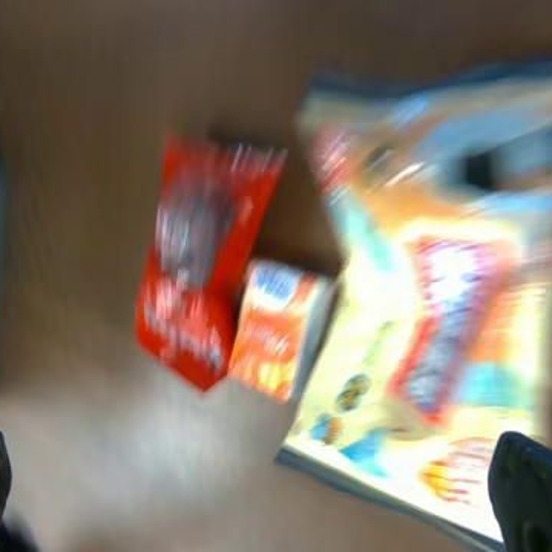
The distance from the camera to the red packet at (218, 178) is 33 cm.
The TCP must translate sideways to align with the red packet at (218, 178), by 2 cm to the left.
